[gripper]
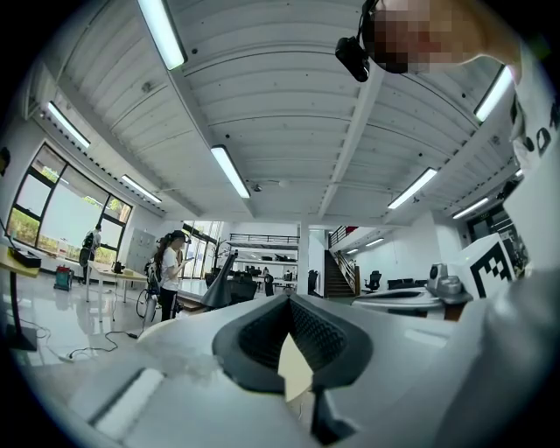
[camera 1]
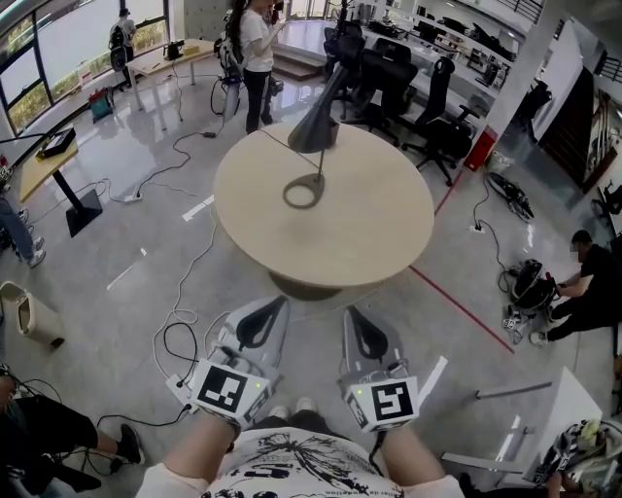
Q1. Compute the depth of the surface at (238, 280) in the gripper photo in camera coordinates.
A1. approx. 1.76 m

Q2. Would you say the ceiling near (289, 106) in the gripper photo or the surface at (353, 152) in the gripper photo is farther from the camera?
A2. the surface at (353, 152) in the gripper photo

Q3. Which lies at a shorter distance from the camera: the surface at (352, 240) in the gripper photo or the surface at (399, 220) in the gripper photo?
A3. the surface at (399, 220) in the gripper photo

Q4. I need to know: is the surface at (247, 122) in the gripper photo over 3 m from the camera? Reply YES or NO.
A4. NO

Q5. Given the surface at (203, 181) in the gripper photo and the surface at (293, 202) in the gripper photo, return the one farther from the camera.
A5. the surface at (293, 202) in the gripper photo

